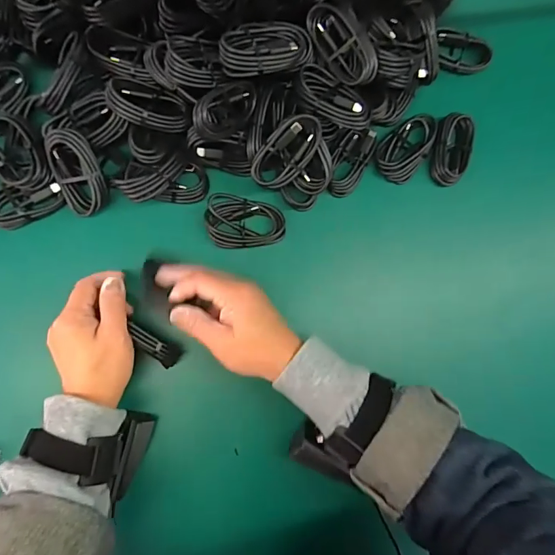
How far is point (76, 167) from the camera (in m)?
0.373
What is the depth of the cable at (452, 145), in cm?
44.1
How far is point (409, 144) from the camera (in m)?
0.428
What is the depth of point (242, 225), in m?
0.404
